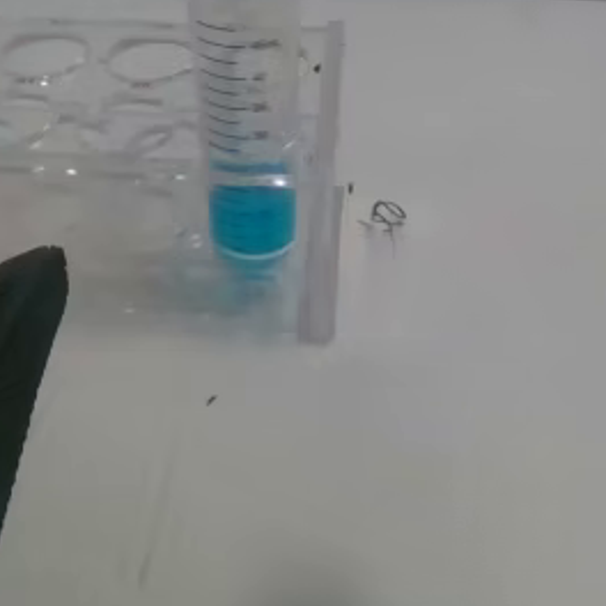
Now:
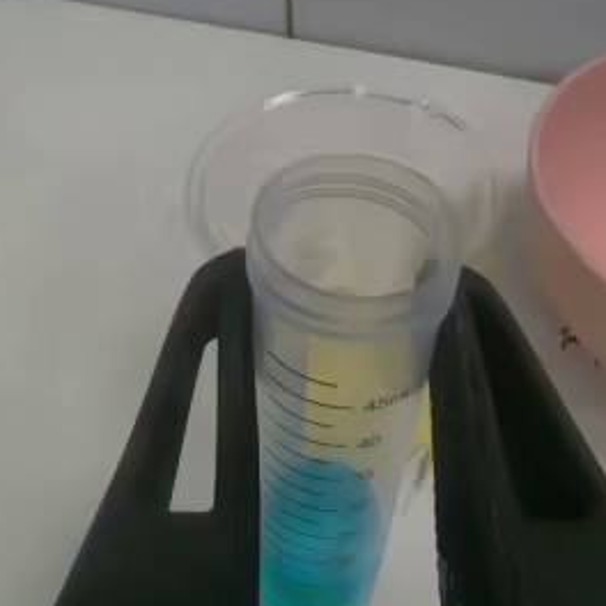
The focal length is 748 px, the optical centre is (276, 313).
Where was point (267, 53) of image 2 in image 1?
[521, 15]
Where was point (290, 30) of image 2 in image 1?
out of view
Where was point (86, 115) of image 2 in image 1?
[395, 85]
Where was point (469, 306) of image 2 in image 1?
on the gripper
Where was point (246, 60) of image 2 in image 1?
[508, 22]
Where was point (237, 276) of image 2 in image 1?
on the gripper
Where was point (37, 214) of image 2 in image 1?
[432, 177]
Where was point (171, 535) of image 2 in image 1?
on the gripper
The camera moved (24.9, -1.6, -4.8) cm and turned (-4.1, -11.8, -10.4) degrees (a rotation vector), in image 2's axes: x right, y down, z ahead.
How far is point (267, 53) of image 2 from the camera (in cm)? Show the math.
In image 1: (521, 15)
Lens distortion: small
Corrected for the turn = (521, 15) rotated by (4.1, 11.8, 10.4) degrees = (782, -13)
Disparity in x = 782 - 267 = 515 px
Pixels from centre = 782 - 276 = 506 px
Depth = (focal length × move right - pixels from centre × move ahead) / disparity = (748 × 24.9 - 506 × (-4.8)) / 515 = (18625.2 - (-2428.8)) / 515 = 21054 / 515 = 40.9 cm
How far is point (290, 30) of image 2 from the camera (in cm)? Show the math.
In image 1: out of view, so can't triangulate
Depth ≈ 41.0 cm
